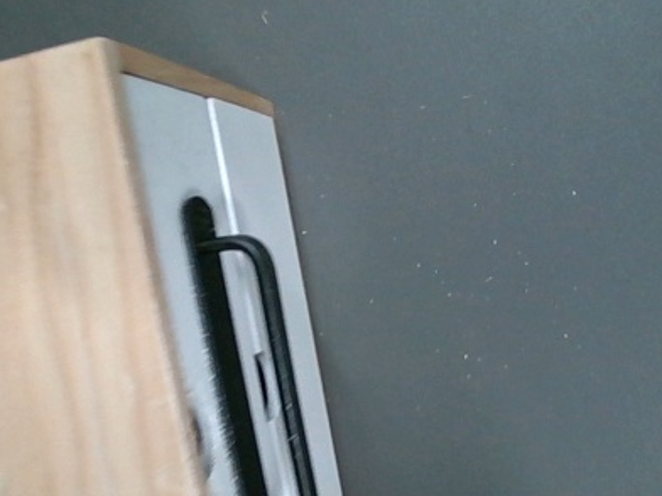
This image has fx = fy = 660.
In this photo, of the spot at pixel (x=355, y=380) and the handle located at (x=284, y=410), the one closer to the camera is the handle located at (x=284, y=410).
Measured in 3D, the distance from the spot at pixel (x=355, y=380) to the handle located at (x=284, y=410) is 16.6 cm.
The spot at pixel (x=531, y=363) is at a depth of 44.5 cm.
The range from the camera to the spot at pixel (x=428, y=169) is 45.0 cm.
